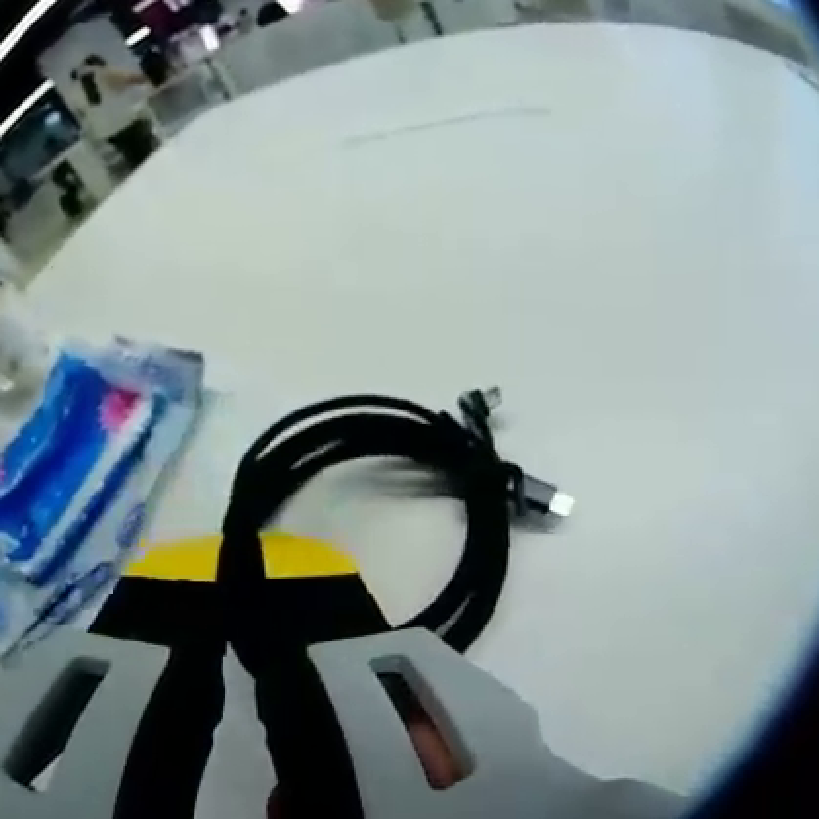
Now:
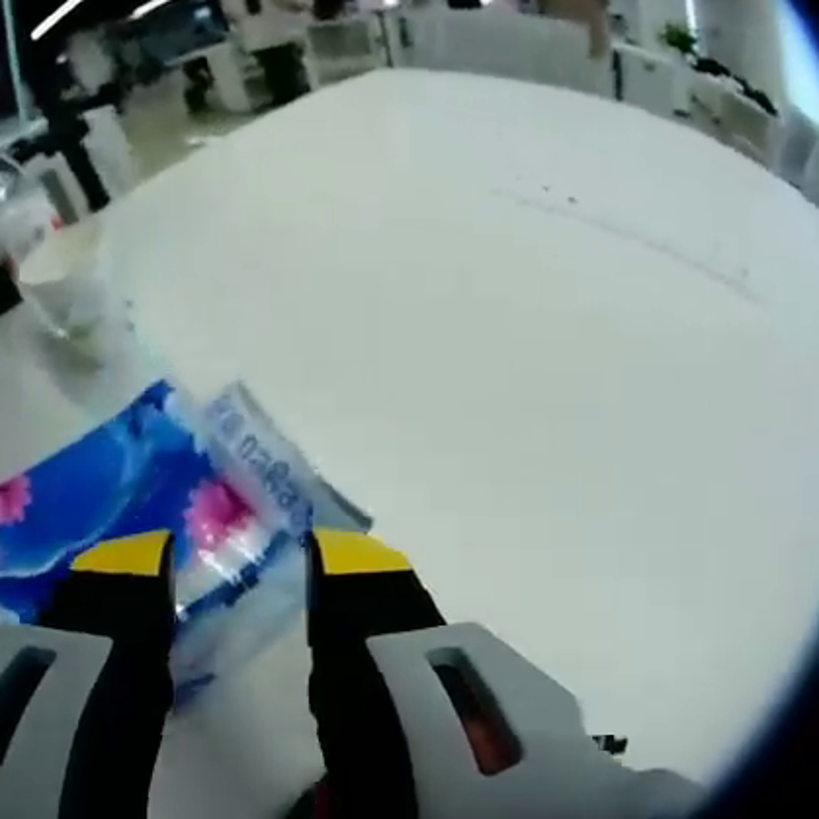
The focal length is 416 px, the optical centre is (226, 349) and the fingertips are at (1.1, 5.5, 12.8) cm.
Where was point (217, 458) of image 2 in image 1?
[110, 377]
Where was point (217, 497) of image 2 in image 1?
[115, 400]
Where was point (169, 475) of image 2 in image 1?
[77, 390]
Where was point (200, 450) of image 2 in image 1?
[94, 370]
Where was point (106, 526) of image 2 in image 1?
[46, 442]
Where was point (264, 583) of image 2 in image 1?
[157, 433]
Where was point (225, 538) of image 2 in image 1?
[125, 419]
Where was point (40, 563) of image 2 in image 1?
[8, 485]
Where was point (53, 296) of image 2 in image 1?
out of view
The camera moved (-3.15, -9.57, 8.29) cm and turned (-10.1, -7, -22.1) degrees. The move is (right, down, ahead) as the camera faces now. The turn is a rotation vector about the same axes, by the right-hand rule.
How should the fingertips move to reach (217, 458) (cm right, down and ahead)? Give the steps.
In image 1: (110, 377)
Lens distortion: small
With the camera's turn undone = (110, 377) rotated by (10.1, 7, 22.1) degrees = (173, 270)
Shift in y = 270 - 458 = -188 px
Pixels from centre = 270 - 349 = -79 px
Depth = (focal length · move down - pixels from centre · move ahead) / shift = (416 · (-9.57) - (-79) · 8.29) / (-188) = (-3981.12 - (-654.91)) / (-188) = -3326.21 / (-188) = 17.7 cm
Right of the camera ≈ -0.4 cm
Down from the camera ≈ 4.8 cm
From the fingertips = (right, down, depth) - fingertips = (-0.4, 4.8, 17.7) - (1.1, 5.5, 12.8) = (-1.5, -0.7, 4.9) cm
Between the fingers? no
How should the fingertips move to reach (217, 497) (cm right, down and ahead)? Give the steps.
In image 1: (115, 400)
Lens distortion: small
With the camera's turn undone = (115, 400) rotated by (10.1, 7, 22.1) degrees = (170, 293)
Shift in y = 293 - 497 = -204 px
Pixels from centre = 293 - 349 = -56 px
Depth = (focal length · move down - pixels from centre · move ahead) / shift = (416 · (-9.57) - (-56) · 8.29) / (-204) = (-3981.12 - (-464.24)) / (-204) = -3516.88 / (-204) = 17.2 cm
Right of the camera ≈ -0.4 cm
Down from the camera ≈ 6.5 cm
From the fingertips = (right, down, depth) - fingertips = (-0.4, 6.5, 17.2) - (1.1, 5.5, 12.8) = (-1.5, 1.0, 4.4) cm
Between the fingers? no
